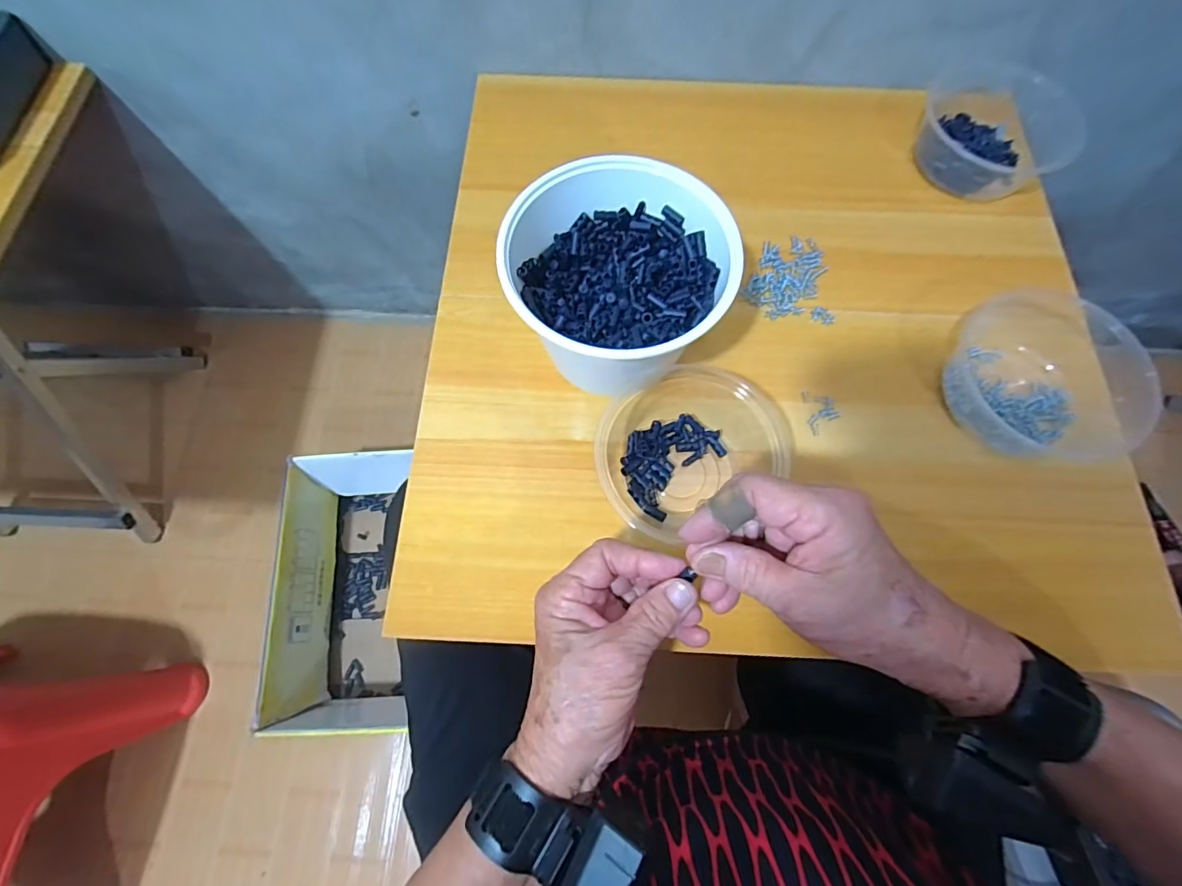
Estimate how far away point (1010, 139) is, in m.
0.487
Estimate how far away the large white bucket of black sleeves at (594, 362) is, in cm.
40.6
